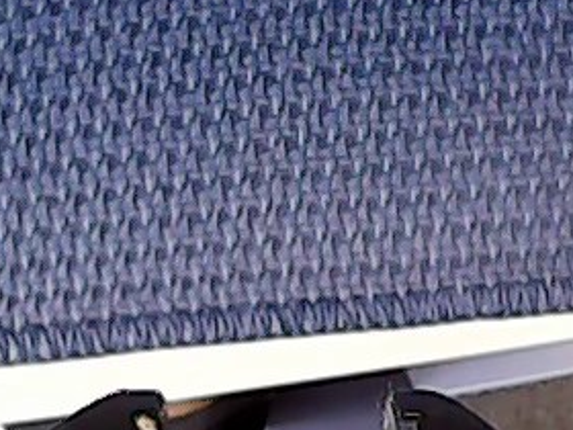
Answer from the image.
Input: Depth of the blue carpet at (219, 134) from the viewer? Roughly is fine.
Output: 259 millimetres
Input: What's the range from the camera to pixel (486, 228)? Roughly is fine.
Output: 263 millimetres
Input: Tell me how far into the scene pixel (428, 201) sits, measured from the camera. Roughly is fine.
Output: 262 millimetres
Input: What's the camera depth reading for pixel (267, 48)? Roughly is fine.
Output: 257 millimetres
